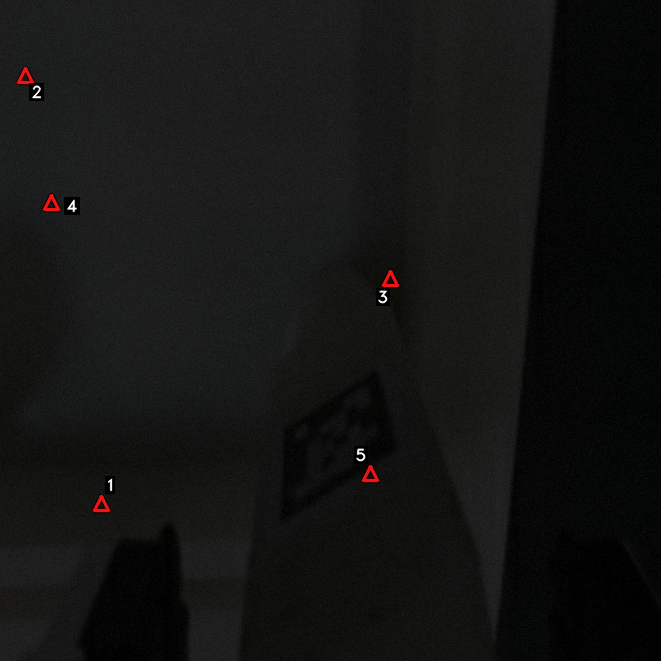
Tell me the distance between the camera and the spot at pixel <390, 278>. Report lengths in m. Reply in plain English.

The distance from the camera to the spot at pixel <390, 278> is 0.137 m.

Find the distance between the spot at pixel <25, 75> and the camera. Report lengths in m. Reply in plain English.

Measured from the camera, the spot at pixel <25, 75> is 0.120 m away.

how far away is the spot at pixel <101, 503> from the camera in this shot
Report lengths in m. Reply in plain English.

The spot at pixel <101, 503> lies at roughly 0.129 m from the camera.

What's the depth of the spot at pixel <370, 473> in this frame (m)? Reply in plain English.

From the viewpoint of this photo, the spot at pixel <370, 473> is 0.072 m away.

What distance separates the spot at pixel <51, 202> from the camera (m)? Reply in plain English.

Along the camera's viewing axis, the spot at pixel <51, 202> is 0.126 m out.

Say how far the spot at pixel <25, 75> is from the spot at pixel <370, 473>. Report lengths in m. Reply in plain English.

The distance of the spot at pixel <25, 75> from the spot at pixel <370, 473> is about 0.110 m.

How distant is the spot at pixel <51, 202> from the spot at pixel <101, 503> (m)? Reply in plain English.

Taking depth into account, the spot at pixel <101, 503> and the spot at pixel <51, 202> are 0.048 m apart.

